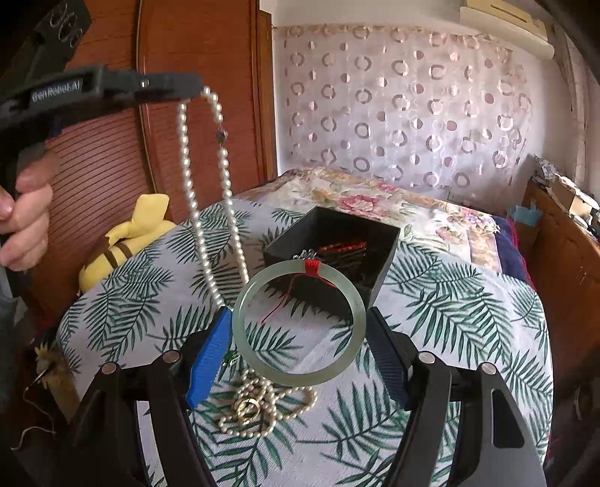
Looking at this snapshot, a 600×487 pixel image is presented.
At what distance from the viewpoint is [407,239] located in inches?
33.80

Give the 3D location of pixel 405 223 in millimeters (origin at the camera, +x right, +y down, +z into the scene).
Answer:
(491, -134, 984)

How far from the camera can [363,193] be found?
49.31 inches

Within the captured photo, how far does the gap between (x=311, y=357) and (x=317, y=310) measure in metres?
0.060

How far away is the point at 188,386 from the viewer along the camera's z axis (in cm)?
6.3

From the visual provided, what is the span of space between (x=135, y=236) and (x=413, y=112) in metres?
2.046

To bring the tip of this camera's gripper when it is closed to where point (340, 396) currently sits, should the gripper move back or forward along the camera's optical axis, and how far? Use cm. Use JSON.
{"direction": "forward", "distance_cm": 4.6}

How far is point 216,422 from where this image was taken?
0.155 m

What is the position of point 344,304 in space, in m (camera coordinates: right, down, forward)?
(0.046, 0.053, 0.229)

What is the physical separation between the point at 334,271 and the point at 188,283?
249 millimetres

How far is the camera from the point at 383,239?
292 millimetres

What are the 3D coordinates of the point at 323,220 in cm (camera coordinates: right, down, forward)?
(3.5, -4.6, 33.6)

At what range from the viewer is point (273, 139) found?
221.9 cm

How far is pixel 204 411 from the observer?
16.2 centimetres

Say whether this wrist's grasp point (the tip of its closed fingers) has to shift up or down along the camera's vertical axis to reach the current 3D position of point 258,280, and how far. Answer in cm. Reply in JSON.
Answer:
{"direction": "up", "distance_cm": 2.1}

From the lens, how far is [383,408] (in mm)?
160

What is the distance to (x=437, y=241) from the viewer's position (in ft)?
2.809

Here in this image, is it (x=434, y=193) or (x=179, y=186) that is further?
(x=434, y=193)

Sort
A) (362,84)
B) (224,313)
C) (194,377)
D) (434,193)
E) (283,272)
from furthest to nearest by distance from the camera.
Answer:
(434,193) > (362,84) > (283,272) > (224,313) > (194,377)

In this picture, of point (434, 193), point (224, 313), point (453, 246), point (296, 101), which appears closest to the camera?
point (224, 313)

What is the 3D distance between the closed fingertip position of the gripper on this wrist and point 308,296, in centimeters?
12.8

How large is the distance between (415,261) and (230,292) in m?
0.266

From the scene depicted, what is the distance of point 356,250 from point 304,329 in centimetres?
12.1

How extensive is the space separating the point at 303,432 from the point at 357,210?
1.018 m

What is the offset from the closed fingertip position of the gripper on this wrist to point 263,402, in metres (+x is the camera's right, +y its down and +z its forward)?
(-0.033, 0.095, 0.041)

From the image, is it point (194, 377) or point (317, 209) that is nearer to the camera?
point (194, 377)

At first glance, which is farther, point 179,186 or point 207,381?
point 179,186
